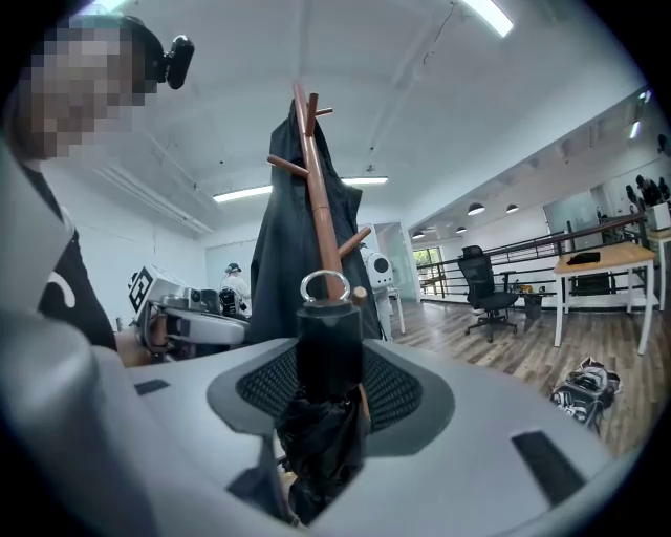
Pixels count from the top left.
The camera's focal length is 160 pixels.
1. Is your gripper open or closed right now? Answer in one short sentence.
I can't tell for sure, because a black object hides the middle of the gripper.
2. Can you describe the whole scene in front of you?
I see a bright indoor room with white walls, ceiling lights and a wood-look floor, with a wooden coat rack holding dark fabric in the middle of the view. A person wearing a head-mounted device is at the left, and an office chair, a wooden-topped table and a bag on the floor are at the right. A black object with a metal ring on top is close to the camera, near the gripper.
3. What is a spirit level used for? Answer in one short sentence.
It shows whether a surface is perfectly horizontal or vertical.
4. the depth at the surface at (377, 226)?
13.7 feet, roughly.
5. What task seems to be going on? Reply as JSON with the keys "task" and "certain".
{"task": "handling a black object with a metal ring near a wooden coat rack, perhaps to hang it up or take it down", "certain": false}
6. From the camera, how far is the surface at (458, 300)?
Roughly 10.1 feet from the viewpoint.
7. distance camera the surface at (249, 173)
The surface at (249, 173) sits about 9.7 feet away.
8. Tell me which of the point at (317, 210) and the surface at (383, 131) sits nearer to the lens.
The point at (317, 210).
